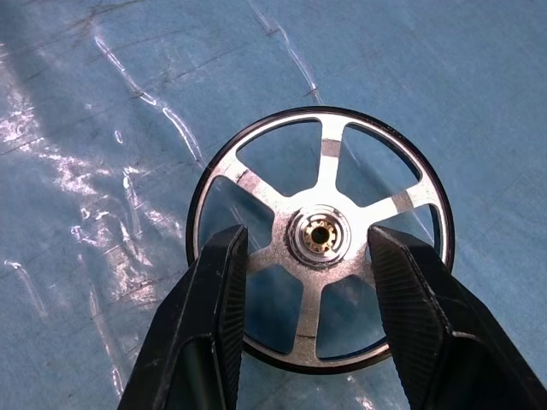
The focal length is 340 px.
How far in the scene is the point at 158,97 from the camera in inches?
5.88

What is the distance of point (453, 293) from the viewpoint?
6.7cm

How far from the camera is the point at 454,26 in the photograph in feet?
0.623

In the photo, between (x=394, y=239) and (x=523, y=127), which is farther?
(x=523, y=127)

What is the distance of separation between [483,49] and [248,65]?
0.453 feet

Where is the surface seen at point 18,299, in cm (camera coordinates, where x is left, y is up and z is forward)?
(9.1, -3.4, 11.8)

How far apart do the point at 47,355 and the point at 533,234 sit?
0.214 meters

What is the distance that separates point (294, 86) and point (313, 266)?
9.6 cm

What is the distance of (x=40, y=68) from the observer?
0.476ft

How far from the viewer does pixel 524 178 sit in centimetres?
16.8

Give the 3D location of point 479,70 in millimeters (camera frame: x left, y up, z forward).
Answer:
(-116, 75, 184)

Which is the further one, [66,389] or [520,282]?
[520,282]

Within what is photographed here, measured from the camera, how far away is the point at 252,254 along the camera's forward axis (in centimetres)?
10.9

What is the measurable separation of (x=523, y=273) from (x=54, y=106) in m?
0.223

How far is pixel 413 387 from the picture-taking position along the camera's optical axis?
0.072 m

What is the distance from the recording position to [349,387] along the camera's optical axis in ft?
0.396

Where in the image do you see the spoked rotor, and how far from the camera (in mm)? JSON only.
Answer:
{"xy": [320, 235], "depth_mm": 98}

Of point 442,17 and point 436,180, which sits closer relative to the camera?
point 436,180
